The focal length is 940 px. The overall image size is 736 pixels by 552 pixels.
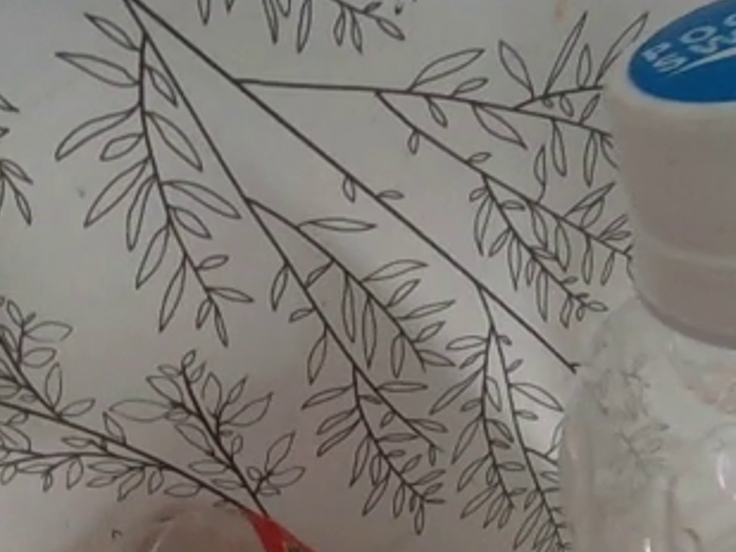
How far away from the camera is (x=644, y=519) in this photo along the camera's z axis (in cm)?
15.0

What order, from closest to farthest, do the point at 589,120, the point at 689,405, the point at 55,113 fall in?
1. the point at 55,113
2. the point at 589,120
3. the point at 689,405

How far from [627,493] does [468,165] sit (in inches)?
2.46

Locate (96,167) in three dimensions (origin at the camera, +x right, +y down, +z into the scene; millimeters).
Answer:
(-30, -12, 102)

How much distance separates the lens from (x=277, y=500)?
0.128 meters

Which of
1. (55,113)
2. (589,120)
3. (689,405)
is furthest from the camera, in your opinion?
(689,405)

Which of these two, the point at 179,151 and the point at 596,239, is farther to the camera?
the point at 596,239

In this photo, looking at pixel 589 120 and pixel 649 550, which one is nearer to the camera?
pixel 589 120

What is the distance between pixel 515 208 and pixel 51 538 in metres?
0.074

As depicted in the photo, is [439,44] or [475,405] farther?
[475,405]

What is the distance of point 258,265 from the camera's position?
11.3cm

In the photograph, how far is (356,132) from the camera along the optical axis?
11.0 cm

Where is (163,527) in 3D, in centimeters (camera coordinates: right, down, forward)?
(-2.8, 3.4, 12.3)

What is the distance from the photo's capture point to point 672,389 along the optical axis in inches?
5.55

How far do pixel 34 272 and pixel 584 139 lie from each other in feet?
0.226

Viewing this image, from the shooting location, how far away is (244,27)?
0.102 m

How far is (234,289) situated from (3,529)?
4.4 cm

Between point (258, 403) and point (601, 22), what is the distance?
0.206 feet

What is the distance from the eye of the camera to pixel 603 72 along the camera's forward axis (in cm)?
11.7

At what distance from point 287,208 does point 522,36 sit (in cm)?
3.4

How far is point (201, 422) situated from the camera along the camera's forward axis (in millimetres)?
119

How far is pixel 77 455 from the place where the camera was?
4.56 inches

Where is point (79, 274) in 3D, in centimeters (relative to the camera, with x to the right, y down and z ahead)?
(-3.4, 0.0, 10.7)
